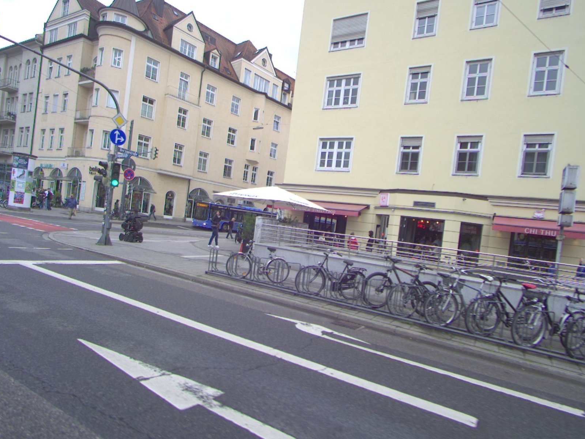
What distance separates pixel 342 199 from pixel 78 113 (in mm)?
30935

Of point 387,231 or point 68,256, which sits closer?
point 68,256

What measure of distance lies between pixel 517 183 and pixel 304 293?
14028mm

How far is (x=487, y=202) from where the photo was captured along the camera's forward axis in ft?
57.4

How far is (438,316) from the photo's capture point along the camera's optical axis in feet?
22.1

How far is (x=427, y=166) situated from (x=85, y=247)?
16234 mm

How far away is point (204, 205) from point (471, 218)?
26.8 m

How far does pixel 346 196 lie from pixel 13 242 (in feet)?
51.7

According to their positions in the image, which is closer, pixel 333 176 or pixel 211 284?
pixel 211 284

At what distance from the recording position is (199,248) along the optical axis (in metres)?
15.7

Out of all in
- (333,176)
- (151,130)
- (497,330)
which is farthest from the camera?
(151,130)

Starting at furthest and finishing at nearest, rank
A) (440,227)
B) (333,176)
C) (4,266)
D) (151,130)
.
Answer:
(151,130)
(333,176)
(440,227)
(4,266)

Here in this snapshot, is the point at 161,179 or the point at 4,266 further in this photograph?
the point at 161,179

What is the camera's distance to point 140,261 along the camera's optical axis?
1058cm

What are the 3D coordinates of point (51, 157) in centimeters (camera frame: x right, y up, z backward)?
(-2634, 646, -3898)

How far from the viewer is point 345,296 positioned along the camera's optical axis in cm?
853

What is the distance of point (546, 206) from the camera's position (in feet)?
53.7

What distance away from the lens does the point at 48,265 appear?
8.26 m

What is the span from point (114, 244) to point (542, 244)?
66.3 feet

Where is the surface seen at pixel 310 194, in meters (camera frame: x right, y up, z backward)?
(1.15, 1.47, -22.40)

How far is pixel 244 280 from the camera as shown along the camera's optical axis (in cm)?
902

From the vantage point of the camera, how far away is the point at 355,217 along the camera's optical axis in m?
20.9

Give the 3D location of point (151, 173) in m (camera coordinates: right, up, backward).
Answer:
(-14.67, 4.54, -37.44)
